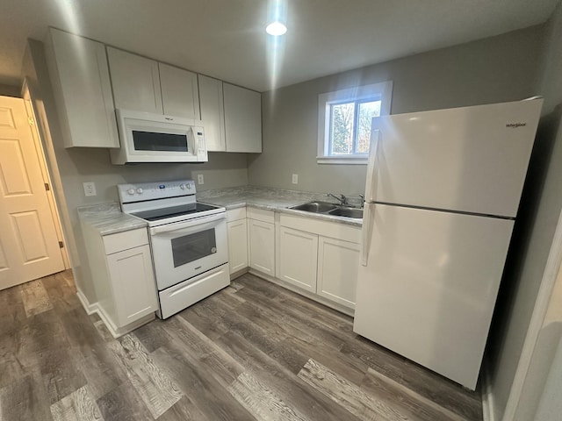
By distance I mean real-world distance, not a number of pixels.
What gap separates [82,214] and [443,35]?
3128mm

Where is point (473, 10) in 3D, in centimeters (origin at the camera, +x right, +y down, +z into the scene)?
(114, -119, 135)

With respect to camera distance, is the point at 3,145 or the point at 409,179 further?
the point at 3,145

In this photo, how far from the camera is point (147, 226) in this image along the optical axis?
5.98 ft

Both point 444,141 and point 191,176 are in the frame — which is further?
point 191,176

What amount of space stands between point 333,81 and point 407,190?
1620 millimetres

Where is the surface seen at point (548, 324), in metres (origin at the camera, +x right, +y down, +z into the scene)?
(1.00, 0.43, 0.86)

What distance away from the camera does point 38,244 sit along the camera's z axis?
2.68 m

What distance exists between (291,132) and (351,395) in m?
2.57

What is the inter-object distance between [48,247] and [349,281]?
3.51 m

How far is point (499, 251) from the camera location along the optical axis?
1.18 m

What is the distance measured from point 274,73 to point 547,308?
8.49 feet

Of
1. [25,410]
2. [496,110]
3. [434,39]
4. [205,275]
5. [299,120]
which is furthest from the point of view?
[299,120]

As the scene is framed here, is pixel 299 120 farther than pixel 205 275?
Yes

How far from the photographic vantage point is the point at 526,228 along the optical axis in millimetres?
1258

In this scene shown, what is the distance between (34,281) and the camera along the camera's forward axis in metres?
2.67

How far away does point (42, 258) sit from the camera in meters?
2.74

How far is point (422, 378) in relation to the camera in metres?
1.50

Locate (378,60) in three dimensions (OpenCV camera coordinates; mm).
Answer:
(878, -1354, 2062)

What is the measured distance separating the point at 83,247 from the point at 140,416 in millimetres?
1488

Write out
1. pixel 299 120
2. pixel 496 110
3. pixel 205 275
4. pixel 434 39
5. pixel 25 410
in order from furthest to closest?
pixel 299 120, pixel 205 275, pixel 434 39, pixel 25 410, pixel 496 110

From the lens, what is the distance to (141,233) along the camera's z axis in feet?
5.89

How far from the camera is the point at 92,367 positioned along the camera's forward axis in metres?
1.57
